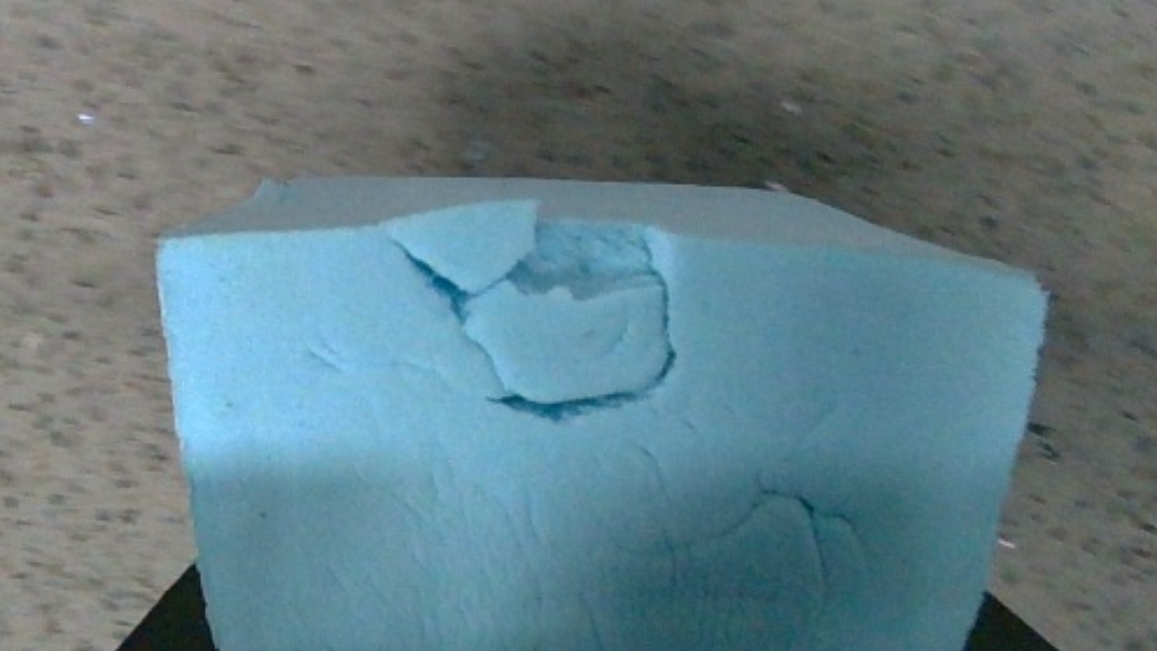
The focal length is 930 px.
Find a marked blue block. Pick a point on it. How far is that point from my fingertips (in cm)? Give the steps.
Where the fingertips would meet: pixel (522, 463), depth ~ 10.0 cm
Marked blue block: pixel (600, 488), depth ~ 6.6 cm
Forward = object depth - fingertip depth = 6.6 - 10.0 = -3.4 cm
Right of the fingertips ~ 0.3 cm
Down from the fingertips ~ -0.6 cm
Straight-line distance = sqrt(forward**2 + right**2 + down**2) = sqrt((-3.4)**2 + 0.3**2 + (-0.6)**2) = 3.5 cm
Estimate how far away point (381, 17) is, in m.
0.159
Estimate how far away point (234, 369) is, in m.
0.066
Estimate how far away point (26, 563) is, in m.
0.174
